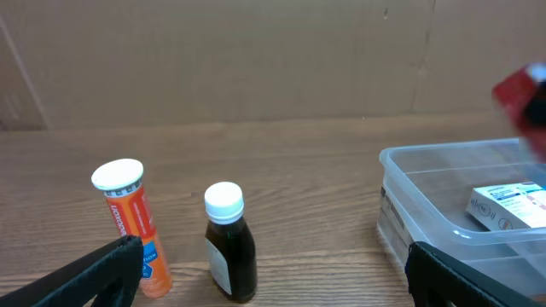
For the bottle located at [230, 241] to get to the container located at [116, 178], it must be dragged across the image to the left.
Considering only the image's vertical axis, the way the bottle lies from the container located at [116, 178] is down.
